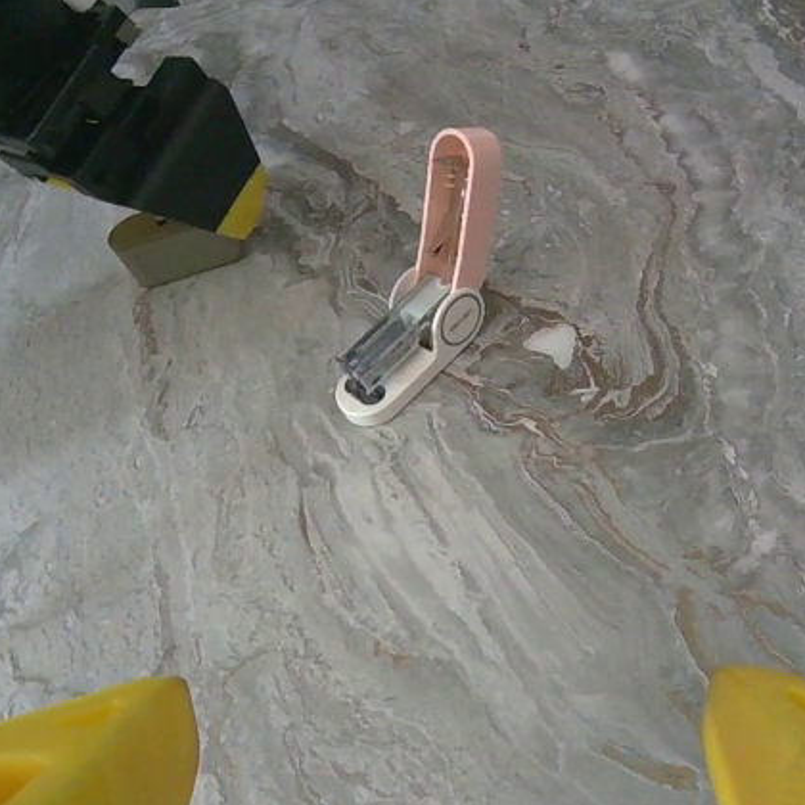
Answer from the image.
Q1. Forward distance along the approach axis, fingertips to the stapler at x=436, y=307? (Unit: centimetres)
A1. 19.9 centimetres ahead.

